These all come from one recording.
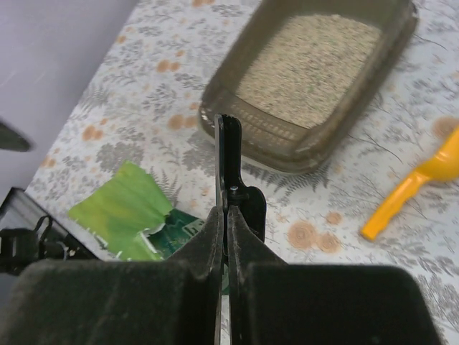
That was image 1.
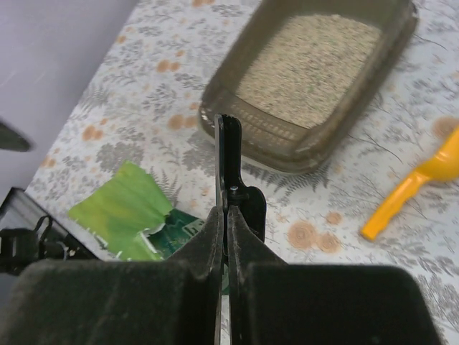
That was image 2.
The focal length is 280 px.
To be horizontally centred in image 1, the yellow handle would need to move left.
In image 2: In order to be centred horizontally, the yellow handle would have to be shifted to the left.
